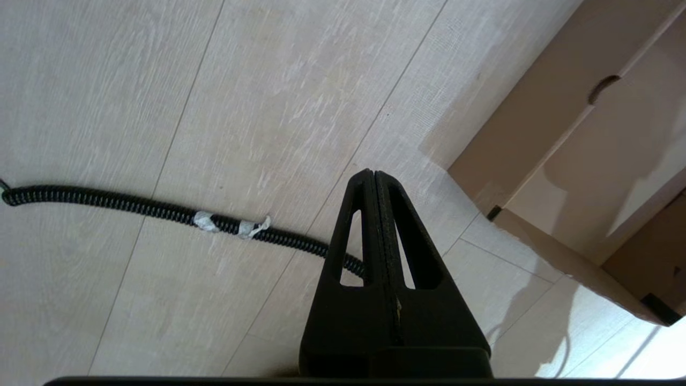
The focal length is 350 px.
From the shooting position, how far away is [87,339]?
0.559 metres

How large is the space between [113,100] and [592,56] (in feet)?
1.658

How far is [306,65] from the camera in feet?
1.295

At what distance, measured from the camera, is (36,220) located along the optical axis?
1.508 feet

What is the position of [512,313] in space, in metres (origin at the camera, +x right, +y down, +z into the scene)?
(0.285, 0.197, 0.583)

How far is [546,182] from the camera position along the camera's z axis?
471 millimetres

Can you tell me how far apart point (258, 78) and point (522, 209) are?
0.390 metres

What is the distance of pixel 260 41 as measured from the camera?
1.249ft

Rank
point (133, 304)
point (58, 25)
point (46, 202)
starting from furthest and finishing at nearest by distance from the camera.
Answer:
point (133, 304) → point (46, 202) → point (58, 25)

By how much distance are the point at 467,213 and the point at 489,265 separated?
4.13 inches

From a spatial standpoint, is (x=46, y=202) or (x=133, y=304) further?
(x=133, y=304)

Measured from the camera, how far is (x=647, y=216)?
0.506 metres

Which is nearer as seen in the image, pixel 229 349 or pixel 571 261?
pixel 571 261

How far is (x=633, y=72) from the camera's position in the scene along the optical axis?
0.413 meters

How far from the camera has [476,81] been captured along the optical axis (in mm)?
413

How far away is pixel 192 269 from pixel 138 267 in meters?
0.077

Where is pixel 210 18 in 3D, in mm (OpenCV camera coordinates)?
(-139, -188, 368)

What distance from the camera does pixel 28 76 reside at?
38.3 centimetres

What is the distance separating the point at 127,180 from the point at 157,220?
0.210ft

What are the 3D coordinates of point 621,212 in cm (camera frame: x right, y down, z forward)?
(40.4, 2.4, 50.1)

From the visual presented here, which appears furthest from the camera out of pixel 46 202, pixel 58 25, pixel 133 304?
pixel 133 304

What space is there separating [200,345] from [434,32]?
0.578 metres

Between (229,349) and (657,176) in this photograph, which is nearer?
(657,176)
